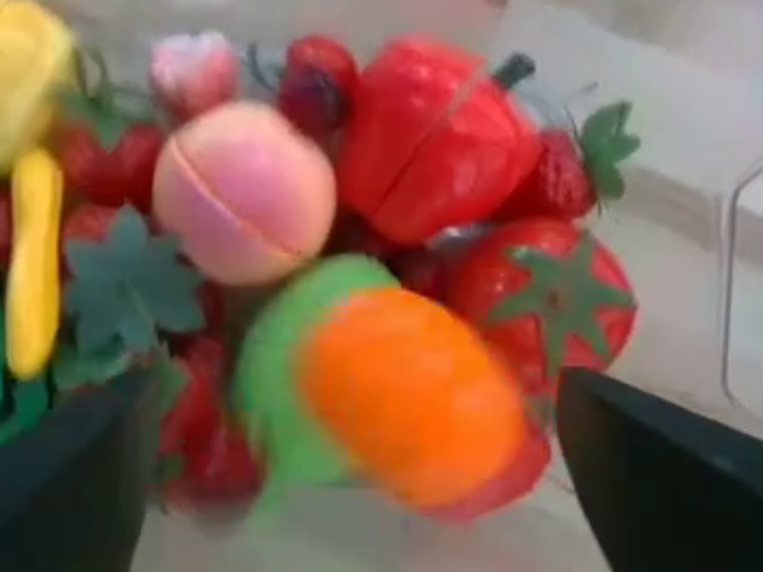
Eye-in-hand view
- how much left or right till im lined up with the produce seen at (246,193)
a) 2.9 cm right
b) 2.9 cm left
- b) 2.9 cm left
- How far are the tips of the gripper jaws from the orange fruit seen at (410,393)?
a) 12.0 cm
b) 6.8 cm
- b) 6.8 cm
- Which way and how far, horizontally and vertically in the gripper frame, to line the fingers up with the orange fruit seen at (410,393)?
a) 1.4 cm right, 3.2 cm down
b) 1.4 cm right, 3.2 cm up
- a) 1.4 cm right, 3.2 cm down
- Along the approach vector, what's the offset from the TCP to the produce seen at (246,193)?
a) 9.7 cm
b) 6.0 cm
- a) 9.7 cm
